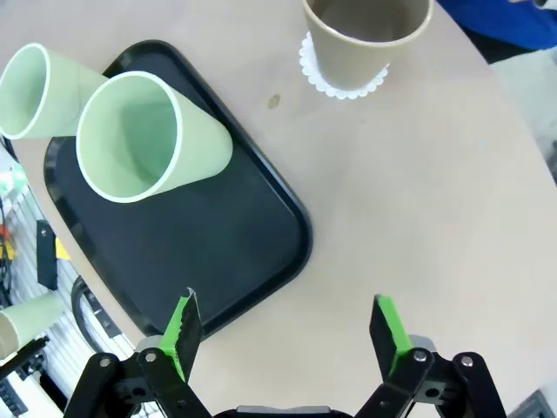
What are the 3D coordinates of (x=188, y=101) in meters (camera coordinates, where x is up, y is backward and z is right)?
(0.085, -0.208, -0.066)

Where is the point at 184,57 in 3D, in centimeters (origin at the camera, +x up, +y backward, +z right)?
(18.9, -32.2, -11.1)

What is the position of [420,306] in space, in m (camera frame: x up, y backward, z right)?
(-0.101, -0.337, 0.165)

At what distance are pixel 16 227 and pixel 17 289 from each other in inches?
6.65

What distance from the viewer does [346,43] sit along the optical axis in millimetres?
162

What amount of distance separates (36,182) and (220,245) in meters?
0.310

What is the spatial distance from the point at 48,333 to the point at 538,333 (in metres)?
0.998

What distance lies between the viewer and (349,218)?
1.085 ft

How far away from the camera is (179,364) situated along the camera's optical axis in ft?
0.339

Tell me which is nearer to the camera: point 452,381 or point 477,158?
point 452,381

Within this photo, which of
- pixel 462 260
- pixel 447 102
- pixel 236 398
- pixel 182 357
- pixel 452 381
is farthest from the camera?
pixel 236 398

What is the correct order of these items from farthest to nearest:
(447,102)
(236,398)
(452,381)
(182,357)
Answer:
(236,398), (447,102), (182,357), (452,381)

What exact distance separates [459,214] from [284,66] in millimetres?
253

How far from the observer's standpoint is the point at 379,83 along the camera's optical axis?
0.303 meters

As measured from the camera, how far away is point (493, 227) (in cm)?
31.2

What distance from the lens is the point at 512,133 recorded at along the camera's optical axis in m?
0.292

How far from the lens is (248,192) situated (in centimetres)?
33.5

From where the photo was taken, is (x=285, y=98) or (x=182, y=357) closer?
(x=182, y=357)

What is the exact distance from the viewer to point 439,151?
0.308 meters

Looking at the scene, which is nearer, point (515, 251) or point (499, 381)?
point (515, 251)

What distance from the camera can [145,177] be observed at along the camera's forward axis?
263 mm

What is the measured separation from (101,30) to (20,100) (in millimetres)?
182

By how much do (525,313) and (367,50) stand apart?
15.48 inches
